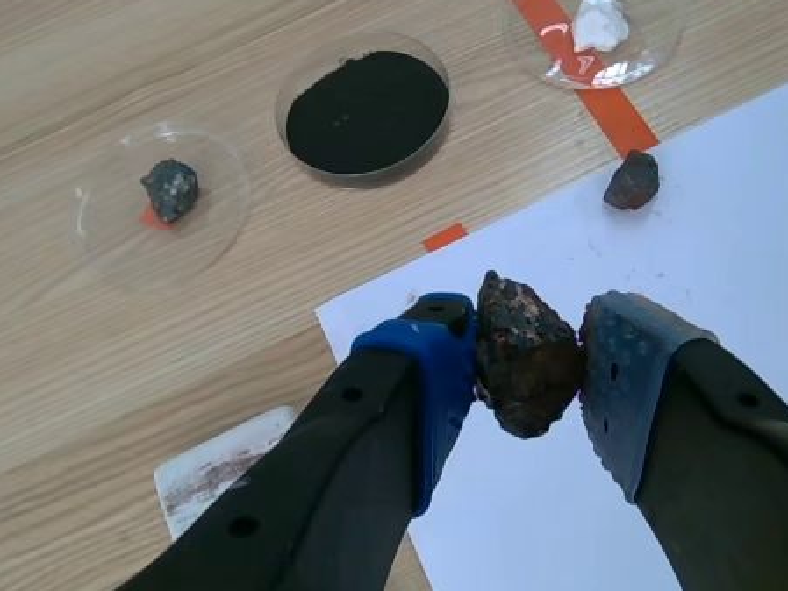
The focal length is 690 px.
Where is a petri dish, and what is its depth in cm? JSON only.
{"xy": [139, 256], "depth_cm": 33.6}
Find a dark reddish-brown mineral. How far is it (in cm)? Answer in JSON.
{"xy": [529, 356], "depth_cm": 13.7}
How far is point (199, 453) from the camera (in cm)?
27.8
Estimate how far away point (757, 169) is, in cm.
31.5
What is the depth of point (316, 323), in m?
0.31
